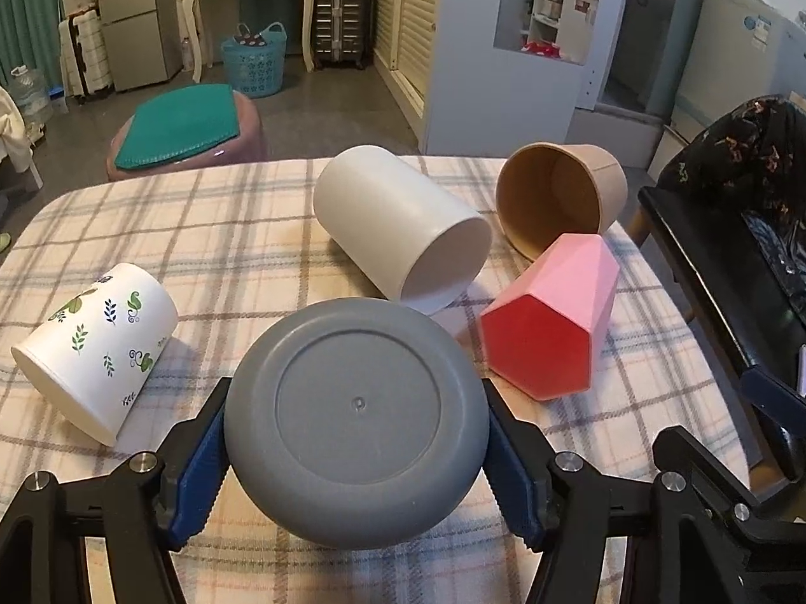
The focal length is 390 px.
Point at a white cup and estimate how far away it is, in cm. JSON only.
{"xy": [413, 237], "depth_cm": 19.0}
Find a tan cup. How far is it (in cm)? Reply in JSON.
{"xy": [551, 188], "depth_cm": 29.9}
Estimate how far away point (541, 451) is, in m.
0.075
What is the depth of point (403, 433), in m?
0.083
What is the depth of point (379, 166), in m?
0.226
